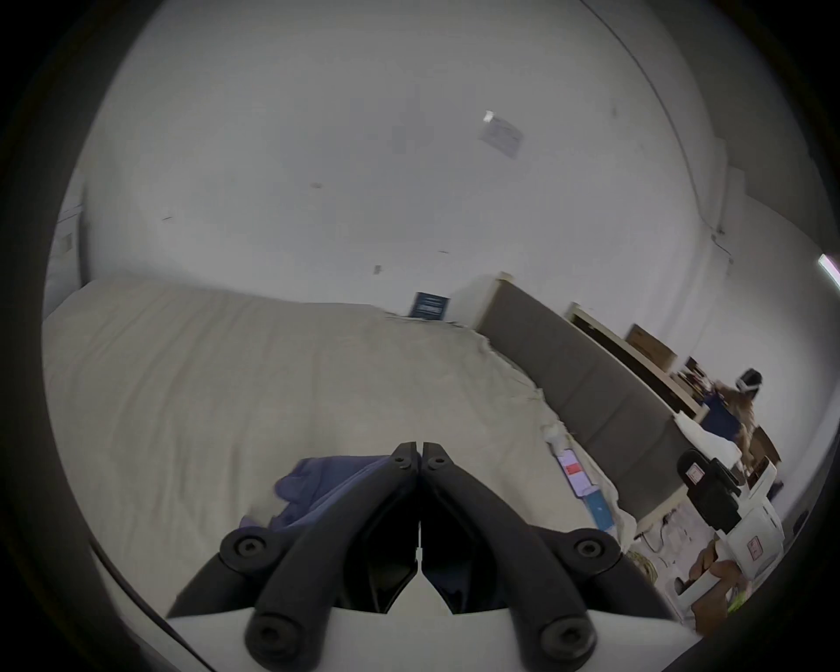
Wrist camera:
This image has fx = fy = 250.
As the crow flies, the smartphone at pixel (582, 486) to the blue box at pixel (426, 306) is 99.2 cm.
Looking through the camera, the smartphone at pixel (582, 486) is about 52.0 cm away.
